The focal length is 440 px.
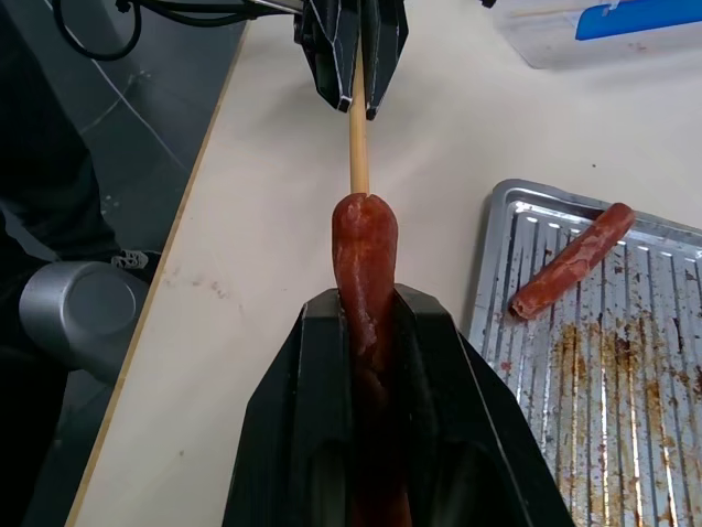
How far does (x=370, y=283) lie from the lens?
0.276ft

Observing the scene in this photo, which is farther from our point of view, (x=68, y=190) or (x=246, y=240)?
(x=68, y=190)

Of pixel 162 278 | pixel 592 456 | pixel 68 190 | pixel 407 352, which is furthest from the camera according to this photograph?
pixel 68 190

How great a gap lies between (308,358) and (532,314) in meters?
0.164

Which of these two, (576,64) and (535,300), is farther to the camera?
(576,64)

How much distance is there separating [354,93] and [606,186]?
20.6 centimetres

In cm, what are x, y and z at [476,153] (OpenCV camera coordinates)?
(7.9, -7.0, 27.5)

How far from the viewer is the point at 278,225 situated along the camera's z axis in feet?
0.798

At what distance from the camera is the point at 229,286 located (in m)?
0.221

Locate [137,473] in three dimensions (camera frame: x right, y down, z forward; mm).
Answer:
(-86, 84, 172)

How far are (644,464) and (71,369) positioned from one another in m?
0.393

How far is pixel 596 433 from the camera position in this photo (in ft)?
0.596

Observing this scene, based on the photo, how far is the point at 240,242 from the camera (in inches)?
9.34

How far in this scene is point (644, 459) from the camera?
0.581ft

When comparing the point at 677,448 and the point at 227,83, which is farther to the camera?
the point at 227,83

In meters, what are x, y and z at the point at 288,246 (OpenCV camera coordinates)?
(-0.034, -0.009, 0.235)

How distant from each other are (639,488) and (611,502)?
0.014 metres

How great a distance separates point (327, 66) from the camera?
12.6cm

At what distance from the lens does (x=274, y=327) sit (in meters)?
0.209

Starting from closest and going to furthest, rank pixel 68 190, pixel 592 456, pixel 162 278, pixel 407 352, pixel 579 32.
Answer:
pixel 407 352, pixel 592 456, pixel 162 278, pixel 579 32, pixel 68 190

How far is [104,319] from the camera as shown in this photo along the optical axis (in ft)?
1.127

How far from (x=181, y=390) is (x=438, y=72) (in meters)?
0.278

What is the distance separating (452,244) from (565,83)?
18.0 centimetres
